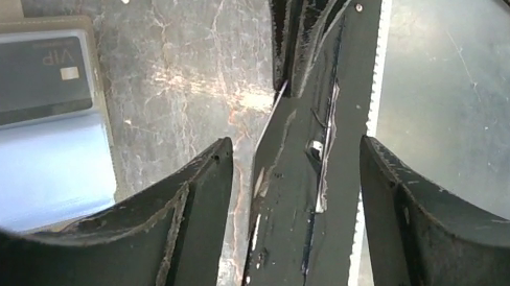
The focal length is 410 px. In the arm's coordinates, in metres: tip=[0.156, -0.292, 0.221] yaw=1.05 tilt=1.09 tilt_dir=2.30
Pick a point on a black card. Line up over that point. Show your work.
Black card: at (18, 81)
Spot straight below the gripper: (161, 146)
Gap right in the image ≈ -0.100 m
Gap up in the image ≈ 0.043 m
Image right, in the arm's axes = (cos(yaw), sin(yaw)) = (cos(1.05), sin(1.05)) = (0.498, 0.867)
Image up, in the arm's axes = (-sin(yaw), cos(yaw)) = (-0.867, 0.498)
Move = gap right × image right + gap up × image up = -0.100 × (0.498, 0.867) + 0.043 × (-0.867, 0.498) = (-0.087, -0.065) m
Target = tip + move = (0.156, -0.292) + (-0.087, -0.065) = (0.069, -0.357) m
Length of the move = √((-0.087)² + (-0.065)²) = 0.109 m
Already lined up (within 0.02 m)? 0.109 ≥ 0.02, so no
